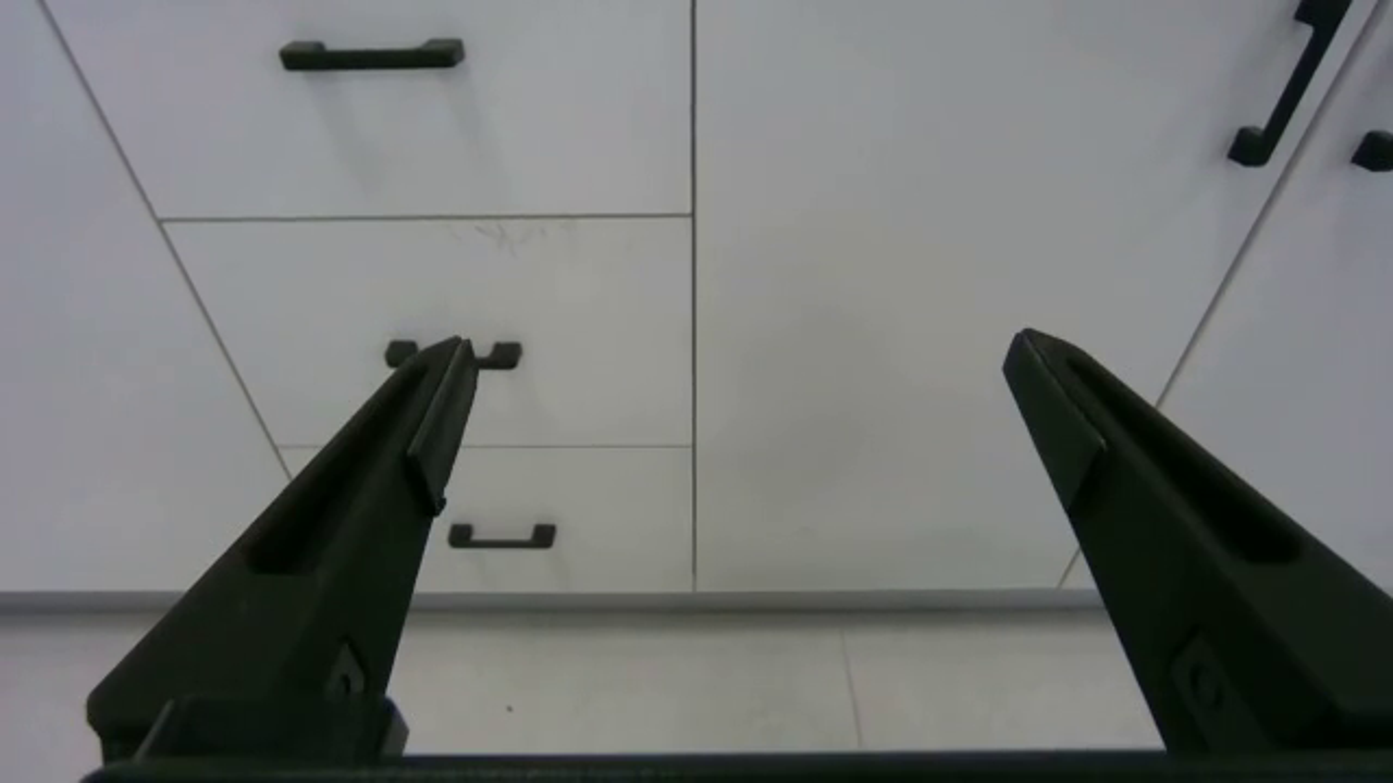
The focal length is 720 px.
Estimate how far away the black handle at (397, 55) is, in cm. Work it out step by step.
True span ≈ 10.5 cm
Edge pixels: (281, 57), (462, 54)
Apparent span = √((462 − 281)² + (57 − 54)²) = 181 px
Distance from the camera = focal length × true span / apparent span = 720 × 10.5 / 181 = 41.8 cm
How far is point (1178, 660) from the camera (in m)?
0.086
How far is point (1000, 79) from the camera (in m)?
0.437
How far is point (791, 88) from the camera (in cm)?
44.1
